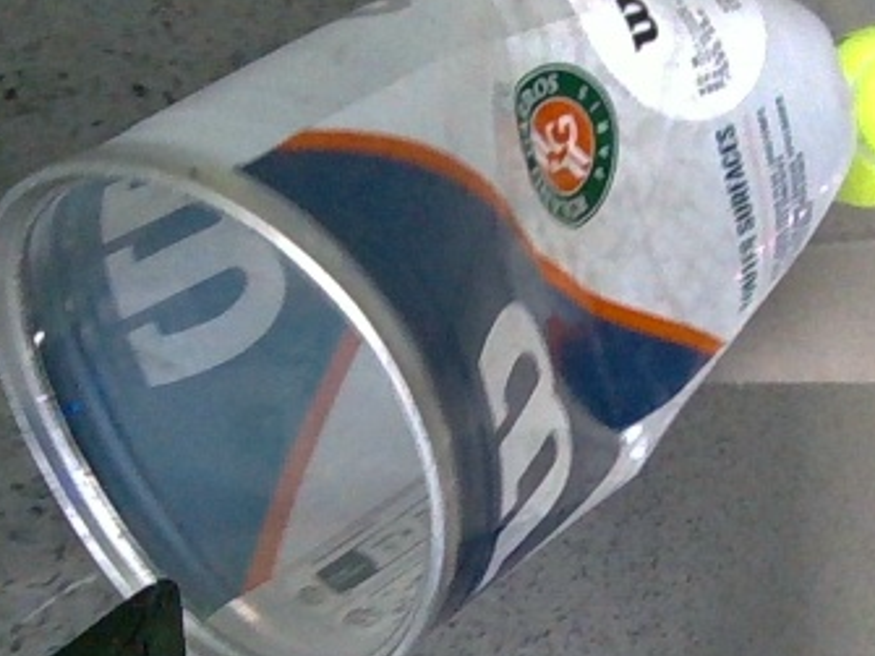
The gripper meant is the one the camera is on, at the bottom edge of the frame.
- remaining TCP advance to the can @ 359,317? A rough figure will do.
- 1 inch
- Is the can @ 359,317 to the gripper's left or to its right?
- left
